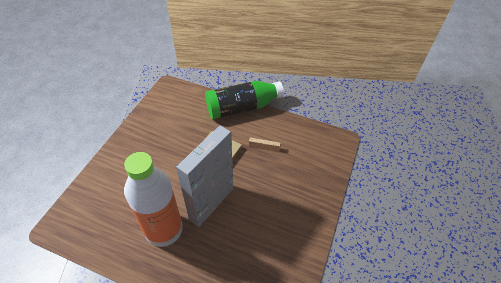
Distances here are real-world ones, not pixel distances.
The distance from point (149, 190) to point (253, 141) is 9.7 inches.
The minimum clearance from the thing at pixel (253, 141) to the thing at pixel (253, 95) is 2.4 inches.
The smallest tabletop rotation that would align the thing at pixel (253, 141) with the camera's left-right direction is 11°.
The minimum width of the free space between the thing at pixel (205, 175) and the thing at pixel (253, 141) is 3.4 inches.
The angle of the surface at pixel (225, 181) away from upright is 0°.
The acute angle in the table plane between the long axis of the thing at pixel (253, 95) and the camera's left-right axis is 19°.
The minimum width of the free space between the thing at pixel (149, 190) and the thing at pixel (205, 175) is 0.4 inches.
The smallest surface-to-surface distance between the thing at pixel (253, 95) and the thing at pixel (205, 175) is 5.0 inches.
